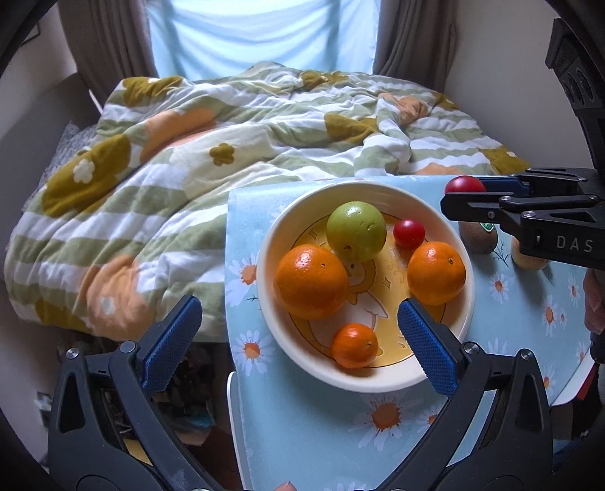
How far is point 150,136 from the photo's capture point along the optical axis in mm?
529

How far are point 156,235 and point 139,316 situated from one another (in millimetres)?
190

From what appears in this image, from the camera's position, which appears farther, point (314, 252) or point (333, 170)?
point (333, 170)

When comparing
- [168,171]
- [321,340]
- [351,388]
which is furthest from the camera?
[168,171]

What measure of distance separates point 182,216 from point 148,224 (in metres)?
0.10

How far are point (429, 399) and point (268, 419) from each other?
142mm

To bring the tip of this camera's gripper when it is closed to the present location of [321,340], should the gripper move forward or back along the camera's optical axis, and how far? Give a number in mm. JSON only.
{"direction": "forward", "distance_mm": 46}

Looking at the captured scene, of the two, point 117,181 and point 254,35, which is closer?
point 117,181

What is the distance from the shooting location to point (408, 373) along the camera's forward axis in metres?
0.14

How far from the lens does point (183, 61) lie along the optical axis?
0.96 metres

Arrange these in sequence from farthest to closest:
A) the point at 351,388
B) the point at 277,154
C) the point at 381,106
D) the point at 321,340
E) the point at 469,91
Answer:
the point at 469,91 > the point at 381,106 > the point at 277,154 > the point at 321,340 > the point at 351,388

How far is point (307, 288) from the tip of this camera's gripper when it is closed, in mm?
25

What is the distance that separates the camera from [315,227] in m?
0.24

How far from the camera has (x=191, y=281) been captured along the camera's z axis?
386mm

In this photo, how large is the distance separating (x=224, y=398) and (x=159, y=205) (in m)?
0.57

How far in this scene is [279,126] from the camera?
1.998ft

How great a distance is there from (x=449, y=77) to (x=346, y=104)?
0.87 m

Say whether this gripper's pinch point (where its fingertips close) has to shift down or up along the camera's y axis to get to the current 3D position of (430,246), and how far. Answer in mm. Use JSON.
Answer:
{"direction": "up", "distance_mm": 22}

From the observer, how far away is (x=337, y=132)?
0.62 meters

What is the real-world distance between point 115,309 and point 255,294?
408mm

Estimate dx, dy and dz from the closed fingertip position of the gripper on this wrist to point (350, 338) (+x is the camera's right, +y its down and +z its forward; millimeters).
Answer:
(35, 40, 18)

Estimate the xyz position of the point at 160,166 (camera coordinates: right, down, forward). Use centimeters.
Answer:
(-35.5, -16.3, 50.0)

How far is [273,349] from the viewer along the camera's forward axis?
0.584 ft

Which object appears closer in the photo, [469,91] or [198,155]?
[198,155]

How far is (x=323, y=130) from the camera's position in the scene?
0.61m

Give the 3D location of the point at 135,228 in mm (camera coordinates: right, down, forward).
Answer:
(-395, -6, 456)

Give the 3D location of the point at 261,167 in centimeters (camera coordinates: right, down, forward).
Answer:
(-9.7, -15.8, 56.3)
